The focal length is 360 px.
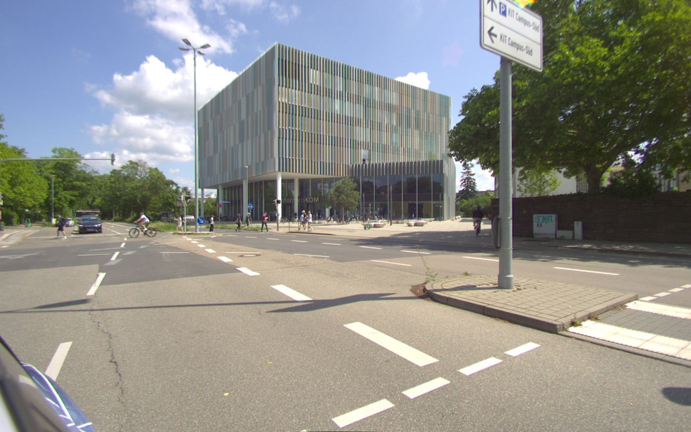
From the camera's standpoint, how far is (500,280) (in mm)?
6778

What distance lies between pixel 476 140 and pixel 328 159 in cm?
4580

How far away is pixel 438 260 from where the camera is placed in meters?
11.3

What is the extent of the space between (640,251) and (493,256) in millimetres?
6790

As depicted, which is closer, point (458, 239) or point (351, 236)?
point (458, 239)

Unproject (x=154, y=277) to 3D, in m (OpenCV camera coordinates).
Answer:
(-4.55, 1.49, 8.78)

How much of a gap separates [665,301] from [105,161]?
106 feet

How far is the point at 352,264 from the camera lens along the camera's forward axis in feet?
33.4

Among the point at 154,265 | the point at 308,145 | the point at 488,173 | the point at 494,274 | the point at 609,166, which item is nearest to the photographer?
the point at 494,274

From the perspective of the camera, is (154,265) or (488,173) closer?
(154,265)

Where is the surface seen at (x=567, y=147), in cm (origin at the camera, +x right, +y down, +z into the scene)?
(1236, -355, 1955)

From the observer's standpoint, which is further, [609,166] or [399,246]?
[609,166]

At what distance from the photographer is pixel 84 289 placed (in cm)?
752

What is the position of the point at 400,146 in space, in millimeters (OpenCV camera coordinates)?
(12379, -13676, 73967)

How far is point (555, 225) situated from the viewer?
64.8 ft

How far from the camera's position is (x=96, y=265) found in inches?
444

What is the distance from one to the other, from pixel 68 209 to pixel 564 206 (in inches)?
3628

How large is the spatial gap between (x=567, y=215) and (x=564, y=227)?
655 mm

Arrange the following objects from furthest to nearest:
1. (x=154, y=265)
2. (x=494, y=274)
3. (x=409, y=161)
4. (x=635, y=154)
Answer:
(x=409, y=161)
(x=635, y=154)
(x=154, y=265)
(x=494, y=274)

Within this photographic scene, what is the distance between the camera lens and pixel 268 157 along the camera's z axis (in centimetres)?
5886

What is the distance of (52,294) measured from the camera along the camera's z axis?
7.14 m

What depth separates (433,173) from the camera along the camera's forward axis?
199 ft

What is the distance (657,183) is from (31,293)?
2348 cm
